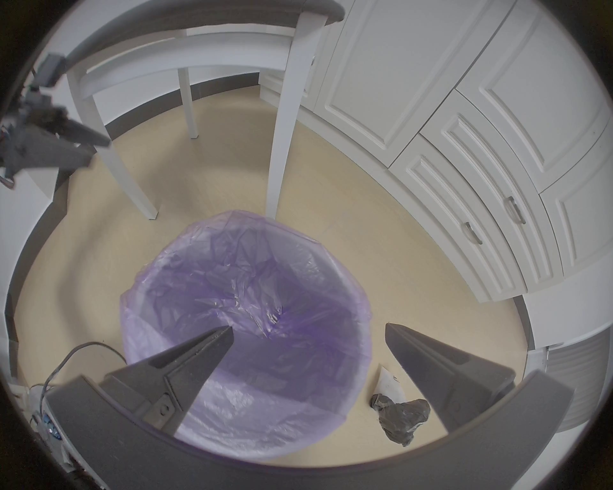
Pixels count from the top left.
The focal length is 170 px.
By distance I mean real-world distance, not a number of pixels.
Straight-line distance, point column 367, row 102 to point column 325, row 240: 19.7 in.
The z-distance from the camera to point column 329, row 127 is 24.0 in.
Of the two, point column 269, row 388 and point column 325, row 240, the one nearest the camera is point column 269, row 388.
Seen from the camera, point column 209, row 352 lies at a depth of 2.4 in.
